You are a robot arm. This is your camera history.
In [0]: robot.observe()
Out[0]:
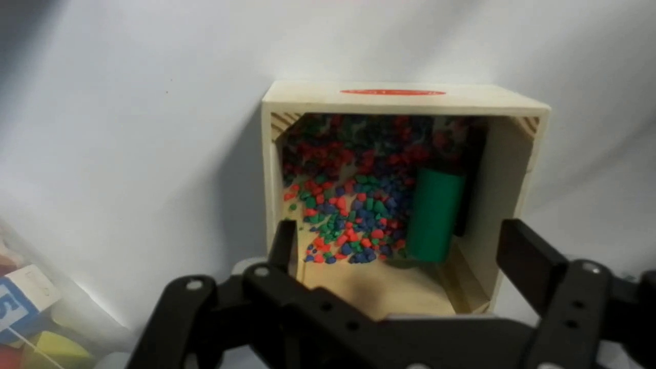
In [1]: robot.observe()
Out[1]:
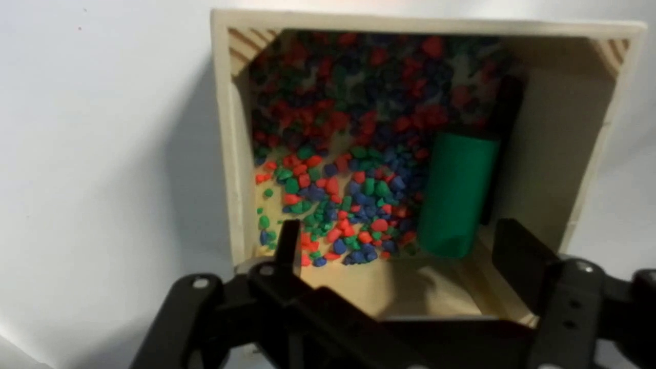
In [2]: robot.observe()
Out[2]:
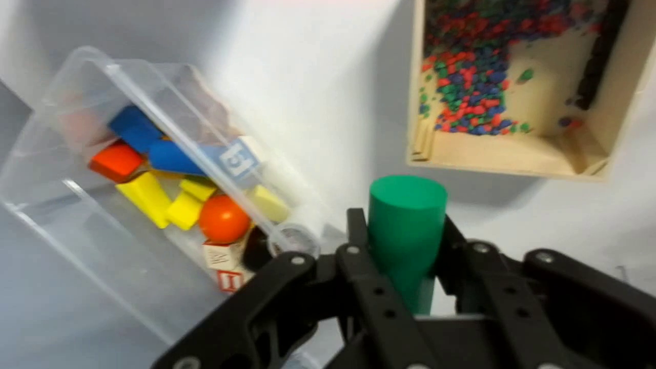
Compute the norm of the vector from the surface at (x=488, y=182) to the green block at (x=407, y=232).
23.3 centimeters
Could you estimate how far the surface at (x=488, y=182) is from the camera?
33.4 centimeters
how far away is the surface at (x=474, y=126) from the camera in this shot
30.7 centimeters
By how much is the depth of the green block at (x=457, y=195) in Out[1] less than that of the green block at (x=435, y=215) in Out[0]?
5.7 centimeters
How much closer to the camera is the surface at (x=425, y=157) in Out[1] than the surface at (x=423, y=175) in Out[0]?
4.0 centimeters
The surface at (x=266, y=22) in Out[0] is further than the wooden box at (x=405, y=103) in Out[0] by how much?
3.8 centimeters
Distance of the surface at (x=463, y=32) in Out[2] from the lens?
27.2 centimeters
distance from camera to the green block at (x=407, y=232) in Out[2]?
13.2 centimeters
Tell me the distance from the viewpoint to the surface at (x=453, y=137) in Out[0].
23.2 centimeters
